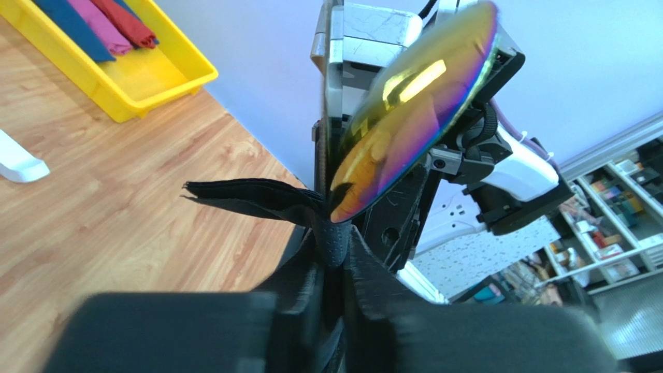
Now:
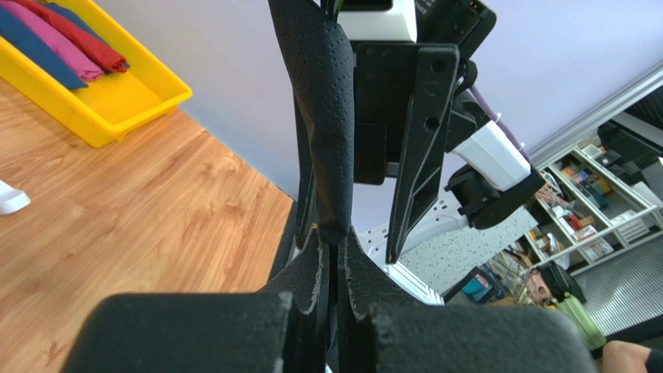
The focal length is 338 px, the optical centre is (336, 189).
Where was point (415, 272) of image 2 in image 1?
[426, 273]
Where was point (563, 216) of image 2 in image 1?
[588, 232]
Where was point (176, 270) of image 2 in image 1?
[186, 253]
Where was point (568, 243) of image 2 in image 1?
[590, 260]
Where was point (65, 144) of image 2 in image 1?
[89, 116]
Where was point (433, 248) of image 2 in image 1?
[447, 250]
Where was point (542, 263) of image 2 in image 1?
[559, 278]
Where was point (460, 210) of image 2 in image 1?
[478, 217]
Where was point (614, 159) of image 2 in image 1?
[650, 178]
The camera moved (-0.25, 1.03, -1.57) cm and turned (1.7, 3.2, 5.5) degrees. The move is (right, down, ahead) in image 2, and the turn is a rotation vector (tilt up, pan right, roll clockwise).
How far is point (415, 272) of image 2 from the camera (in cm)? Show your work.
Same point in image 1: (426, 273)
Lens distortion: small
Without the rotation = (426, 273) rotated by (-1.7, -3.2, -5.5) degrees = (415, 274)
Parallax in y = 274 − 272 = 2 px, too small to triangulate
Depth ≈ 274.3 cm
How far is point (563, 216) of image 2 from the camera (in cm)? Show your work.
Same point in image 1: (588, 232)
Lens distortion: small
Without the rotation = (588, 232) rotated by (-1.7, -3.2, -5.5) degrees = (564, 218)
Parallax in y = 218 − 216 = 2 px, too small to triangulate
Depth ≈ 419.8 cm
